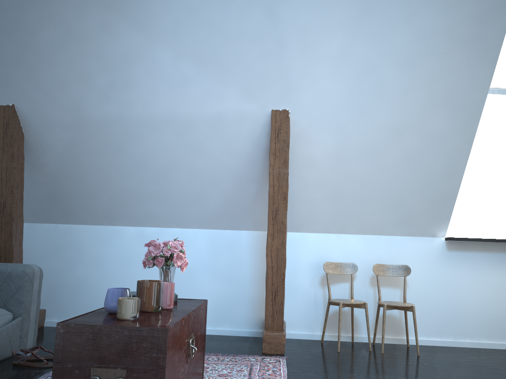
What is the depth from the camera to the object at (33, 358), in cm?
278.0
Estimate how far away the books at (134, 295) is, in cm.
245.2
